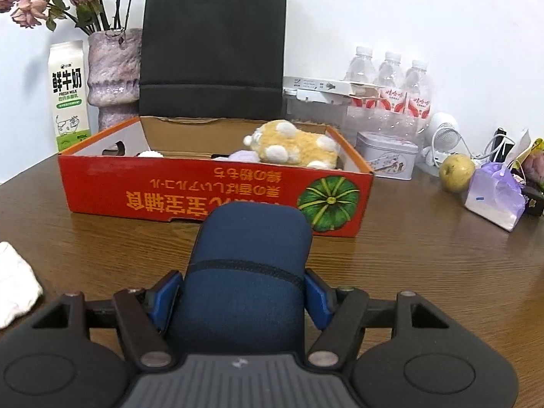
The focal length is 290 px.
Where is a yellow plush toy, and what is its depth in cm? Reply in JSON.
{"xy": [277, 141], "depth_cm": 29.4}
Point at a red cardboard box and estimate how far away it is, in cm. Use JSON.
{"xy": [105, 178], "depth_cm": 26.5}
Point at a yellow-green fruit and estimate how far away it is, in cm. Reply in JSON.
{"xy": [458, 167], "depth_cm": 37.5}
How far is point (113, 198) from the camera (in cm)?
27.7
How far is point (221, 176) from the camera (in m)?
0.253
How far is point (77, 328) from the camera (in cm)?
6.5
